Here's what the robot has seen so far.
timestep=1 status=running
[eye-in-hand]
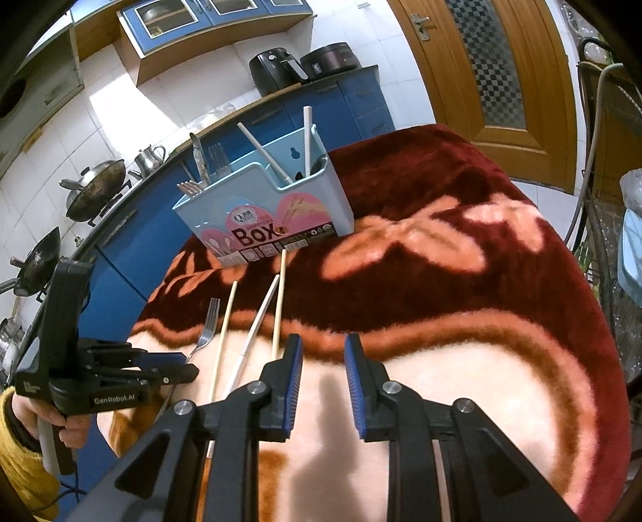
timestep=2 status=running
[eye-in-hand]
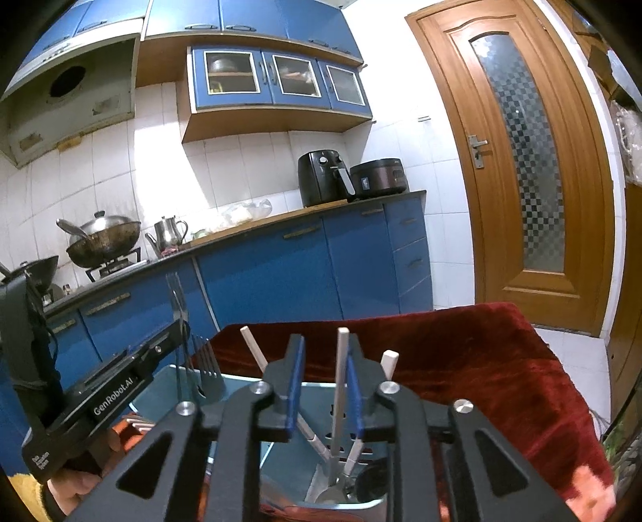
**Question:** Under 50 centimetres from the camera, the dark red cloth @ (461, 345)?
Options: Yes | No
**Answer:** Yes

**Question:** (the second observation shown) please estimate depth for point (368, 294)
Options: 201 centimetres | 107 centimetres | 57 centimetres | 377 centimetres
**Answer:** 107 centimetres

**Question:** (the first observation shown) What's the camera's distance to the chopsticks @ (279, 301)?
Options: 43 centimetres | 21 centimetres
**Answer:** 21 centimetres

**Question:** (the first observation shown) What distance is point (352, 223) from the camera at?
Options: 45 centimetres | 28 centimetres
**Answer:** 28 centimetres

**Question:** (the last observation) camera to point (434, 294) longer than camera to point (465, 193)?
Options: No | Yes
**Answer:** Yes

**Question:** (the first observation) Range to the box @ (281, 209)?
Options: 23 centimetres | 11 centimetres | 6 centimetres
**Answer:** 23 centimetres

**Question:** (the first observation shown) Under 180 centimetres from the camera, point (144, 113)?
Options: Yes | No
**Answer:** Yes

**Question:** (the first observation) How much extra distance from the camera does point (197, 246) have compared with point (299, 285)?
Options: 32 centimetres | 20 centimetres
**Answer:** 20 centimetres

